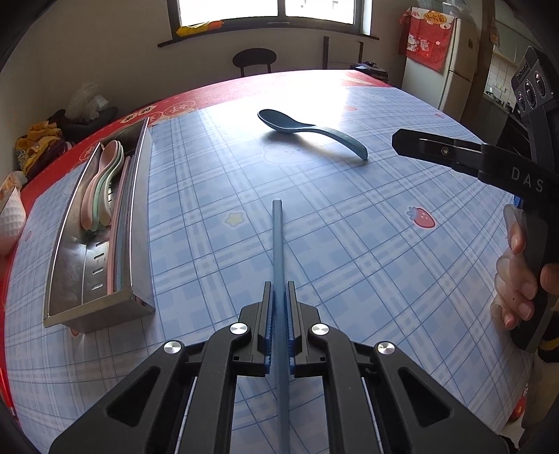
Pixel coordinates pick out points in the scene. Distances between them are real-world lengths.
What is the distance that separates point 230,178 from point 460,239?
230 millimetres

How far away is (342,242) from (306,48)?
1.494m

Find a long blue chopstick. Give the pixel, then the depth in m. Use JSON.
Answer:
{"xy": [278, 244], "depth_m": 0.150}

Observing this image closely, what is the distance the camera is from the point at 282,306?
0.412ft

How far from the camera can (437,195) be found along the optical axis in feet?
0.595

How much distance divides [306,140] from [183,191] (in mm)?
152

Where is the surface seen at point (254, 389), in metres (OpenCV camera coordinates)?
(-0.013, 0.087, 0.095)

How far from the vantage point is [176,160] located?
228 mm

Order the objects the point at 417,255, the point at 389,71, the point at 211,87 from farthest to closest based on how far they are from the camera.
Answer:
the point at 389,71 → the point at 211,87 → the point at 417,255

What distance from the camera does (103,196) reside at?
169mm

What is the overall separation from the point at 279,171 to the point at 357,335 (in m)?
0.158

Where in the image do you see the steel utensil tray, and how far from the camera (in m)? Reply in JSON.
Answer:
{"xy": [140, 224], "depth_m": 0.146}

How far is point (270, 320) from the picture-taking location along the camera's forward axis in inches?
3.41

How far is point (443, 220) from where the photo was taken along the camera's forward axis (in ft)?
0.529

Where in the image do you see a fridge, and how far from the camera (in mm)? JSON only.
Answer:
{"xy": [427, 84], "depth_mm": 1077}

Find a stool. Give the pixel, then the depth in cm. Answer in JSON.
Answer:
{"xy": [254, 59], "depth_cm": 90.8}

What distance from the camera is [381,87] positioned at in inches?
17.36

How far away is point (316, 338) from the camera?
0.074 m

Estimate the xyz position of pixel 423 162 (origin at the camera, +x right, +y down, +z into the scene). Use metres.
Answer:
(0.186, -0.088, 0.217)

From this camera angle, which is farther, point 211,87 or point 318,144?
point 211,87

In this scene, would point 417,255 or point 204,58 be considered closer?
point 417,255

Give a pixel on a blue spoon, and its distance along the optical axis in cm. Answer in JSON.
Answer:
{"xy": [283, 123], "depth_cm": 24.8}
